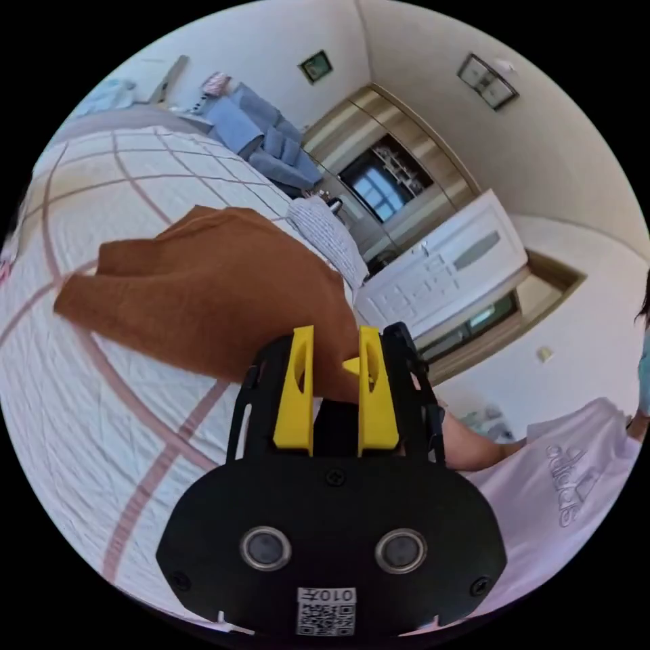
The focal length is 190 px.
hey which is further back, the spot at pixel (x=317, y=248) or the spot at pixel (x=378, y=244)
the spot at pixel (x=378, y=244)
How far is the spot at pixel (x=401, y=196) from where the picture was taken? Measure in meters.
2.75 metres
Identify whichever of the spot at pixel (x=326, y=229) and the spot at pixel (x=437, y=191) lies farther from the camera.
the spot at pixel (x=437, y=191)
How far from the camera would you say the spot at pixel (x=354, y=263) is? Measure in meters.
0.55 metres
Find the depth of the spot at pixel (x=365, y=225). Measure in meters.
3.09 metres
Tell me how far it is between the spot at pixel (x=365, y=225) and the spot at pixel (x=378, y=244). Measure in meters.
0.43 metres
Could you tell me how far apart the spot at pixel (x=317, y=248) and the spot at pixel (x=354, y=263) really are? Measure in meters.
0.12 metres
